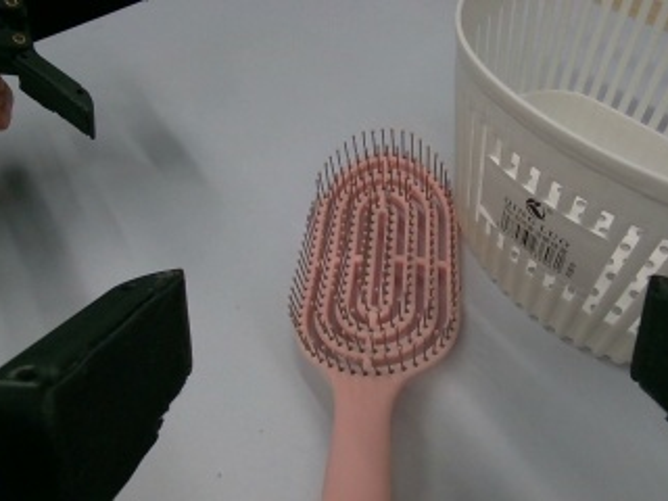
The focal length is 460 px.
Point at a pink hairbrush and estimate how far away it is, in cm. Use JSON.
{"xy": [376, 291], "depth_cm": 19.8}
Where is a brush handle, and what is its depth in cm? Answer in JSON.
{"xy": [360, 464], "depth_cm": 14.8}
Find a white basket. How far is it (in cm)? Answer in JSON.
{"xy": [631, 172], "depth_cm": 11.0}
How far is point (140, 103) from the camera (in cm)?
32.4
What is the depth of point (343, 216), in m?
0.225
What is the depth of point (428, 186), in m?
0.225
